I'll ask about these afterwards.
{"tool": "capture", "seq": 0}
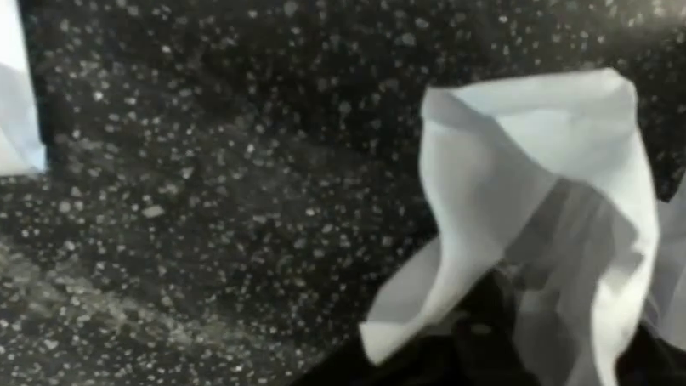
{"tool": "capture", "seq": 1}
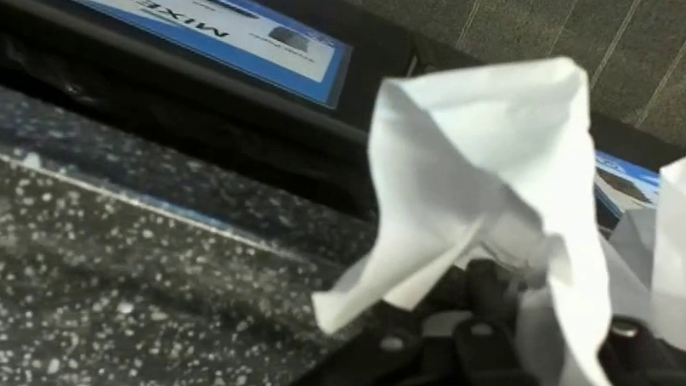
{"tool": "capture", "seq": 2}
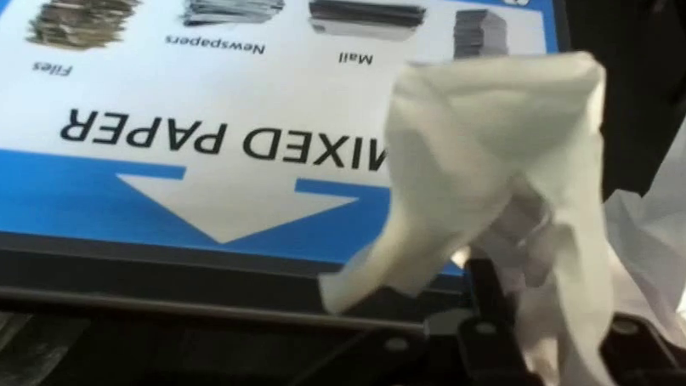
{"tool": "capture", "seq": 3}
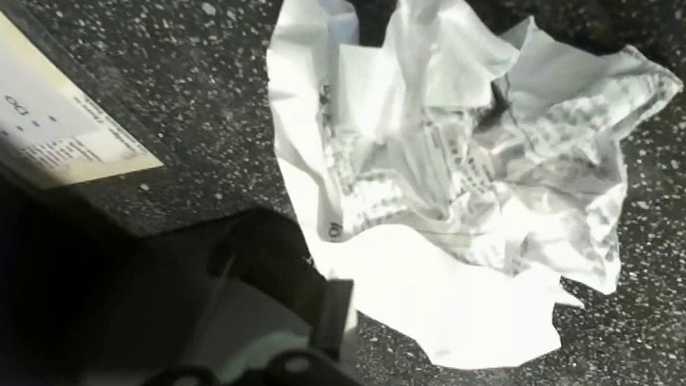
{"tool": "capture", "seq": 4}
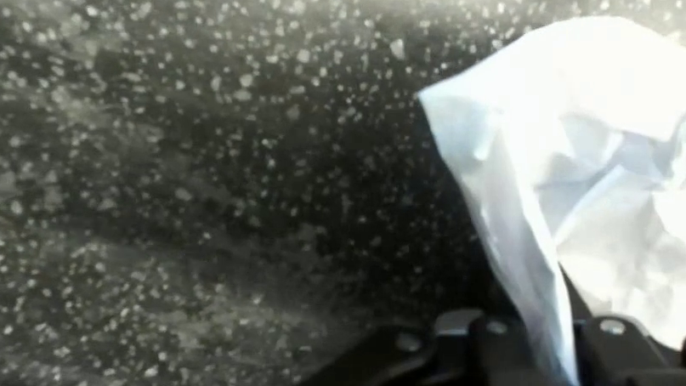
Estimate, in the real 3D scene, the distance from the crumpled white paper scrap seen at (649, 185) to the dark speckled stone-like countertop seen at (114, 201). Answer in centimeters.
approx 13.1 cm
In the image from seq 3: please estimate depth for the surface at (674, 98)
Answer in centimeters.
Around 17.7 cm.
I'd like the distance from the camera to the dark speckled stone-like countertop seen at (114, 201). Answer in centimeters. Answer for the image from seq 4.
About 16.0 cm from the camera.
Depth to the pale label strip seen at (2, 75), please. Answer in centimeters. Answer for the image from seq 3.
31.0 cm from the camera.
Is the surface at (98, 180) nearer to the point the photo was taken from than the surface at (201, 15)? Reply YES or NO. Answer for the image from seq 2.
YES
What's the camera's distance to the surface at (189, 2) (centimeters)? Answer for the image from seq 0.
It's about 14.5 cm away.
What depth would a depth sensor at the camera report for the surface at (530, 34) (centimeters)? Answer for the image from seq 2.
Roughly 31.5 cm.
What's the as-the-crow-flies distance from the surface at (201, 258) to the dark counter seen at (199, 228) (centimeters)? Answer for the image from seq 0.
Best guess: 1.0 cm.
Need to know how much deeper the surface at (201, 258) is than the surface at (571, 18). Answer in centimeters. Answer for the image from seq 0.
Just about 3.4 cm.
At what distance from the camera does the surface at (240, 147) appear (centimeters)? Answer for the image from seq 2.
Estimated at 26.8 cm.
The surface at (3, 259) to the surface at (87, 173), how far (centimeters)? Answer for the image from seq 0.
About 3.8 cm apart.
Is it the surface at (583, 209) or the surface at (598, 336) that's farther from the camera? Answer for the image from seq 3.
The surface at (598, 336) is more distant.
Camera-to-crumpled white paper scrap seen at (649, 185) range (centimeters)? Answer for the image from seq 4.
14.5 cm or so.
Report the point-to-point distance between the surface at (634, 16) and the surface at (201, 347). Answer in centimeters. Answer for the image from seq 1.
Looks like 97.5 cm.
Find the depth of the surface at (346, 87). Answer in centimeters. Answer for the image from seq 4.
About 15.5 cm from the camera.
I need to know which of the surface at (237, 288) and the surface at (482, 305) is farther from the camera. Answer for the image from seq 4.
The surface at (237, 288) is further.
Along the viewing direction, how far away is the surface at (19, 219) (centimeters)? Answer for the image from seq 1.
16.5 cm from the camera.
